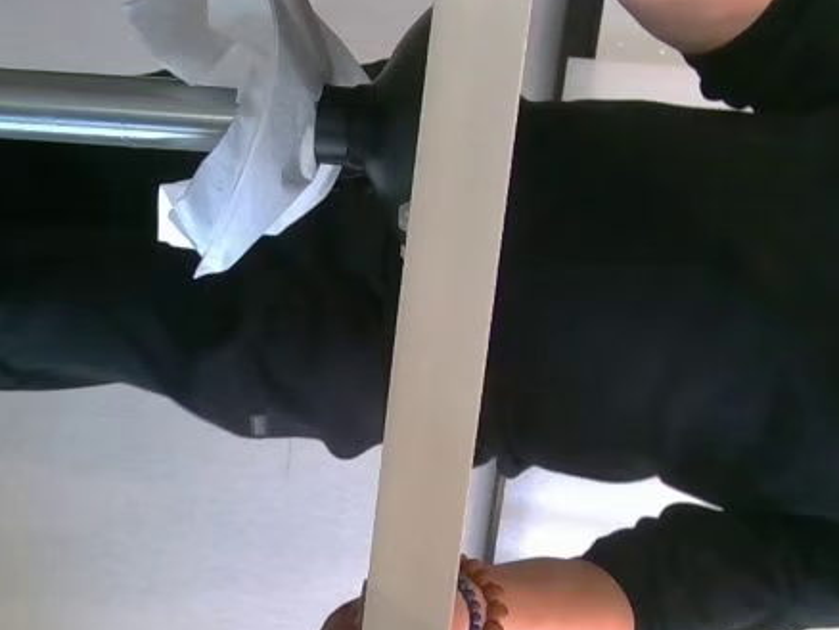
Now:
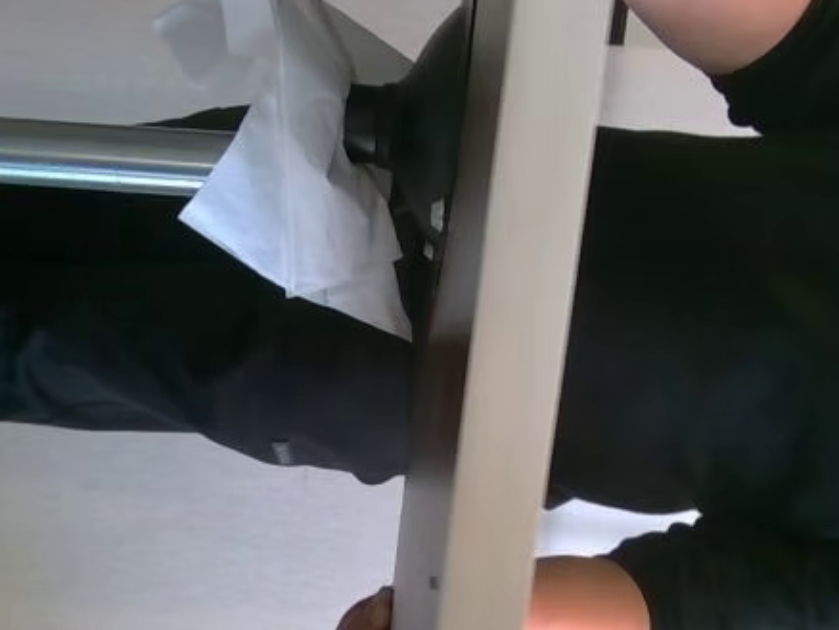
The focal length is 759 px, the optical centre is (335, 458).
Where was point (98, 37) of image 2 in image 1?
[96, 40]
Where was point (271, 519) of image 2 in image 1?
[254, 505]
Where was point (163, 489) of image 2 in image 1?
[152, 474]
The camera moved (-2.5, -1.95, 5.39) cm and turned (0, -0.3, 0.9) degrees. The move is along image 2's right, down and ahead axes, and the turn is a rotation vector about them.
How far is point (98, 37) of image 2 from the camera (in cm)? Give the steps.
Same point in image 1: (96, 40)
Lens distortion: small
Corrected for the turn = (96, 40) rotated by (0, 0.3, -0.9) degrees = (94, 44)
Parallax in y = 44 − 37 = 7 px, too small to triangulate
Depth by eye ≈ 120.4 cm
